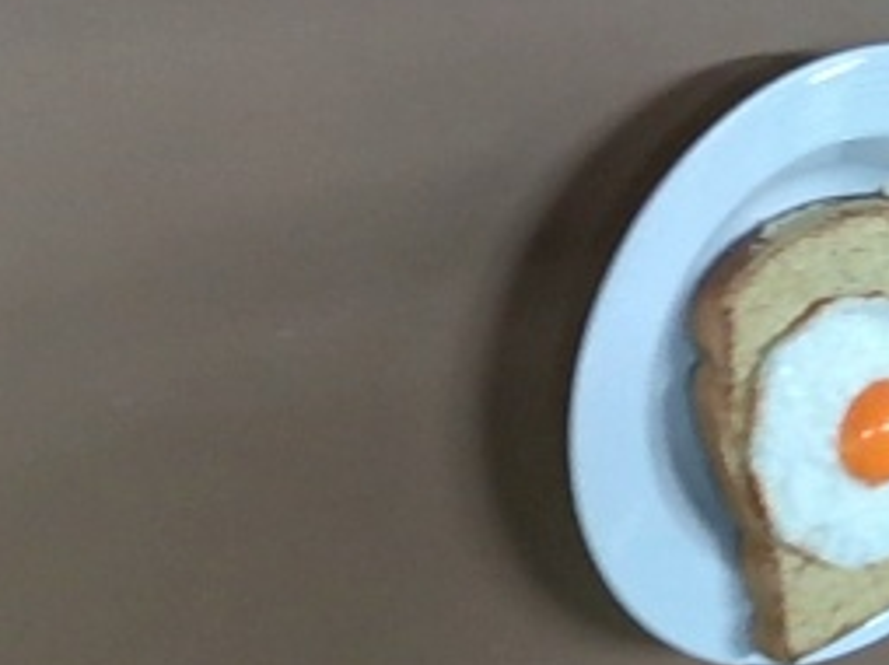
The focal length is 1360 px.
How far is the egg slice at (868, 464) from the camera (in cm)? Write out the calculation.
True span ≈ 8.9 cm
Edges: (868, 299), (868, 565)
Span in pixels = 565 - 299 = 266 px
Distance = focal length * true span / span in pixels = 1360 * 8.9 / 266 = 45.5 cm
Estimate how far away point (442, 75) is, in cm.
40.0
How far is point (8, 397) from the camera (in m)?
0.37
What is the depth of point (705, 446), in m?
0.46
